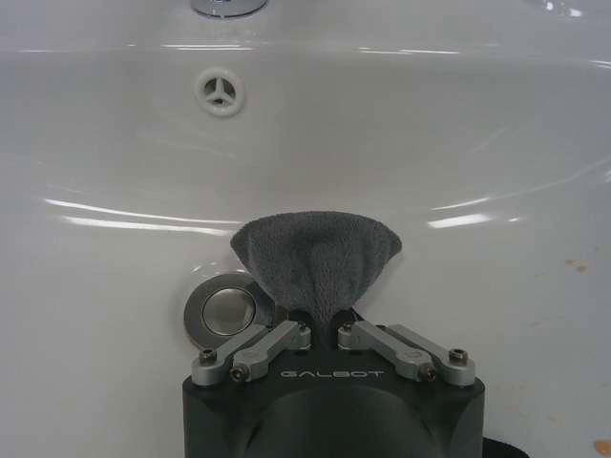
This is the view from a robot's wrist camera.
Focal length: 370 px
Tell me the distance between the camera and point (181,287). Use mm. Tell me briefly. 247 millimeters.
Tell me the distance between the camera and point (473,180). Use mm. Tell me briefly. 240 millimeters.
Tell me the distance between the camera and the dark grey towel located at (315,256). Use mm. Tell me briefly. 184 millimeters.
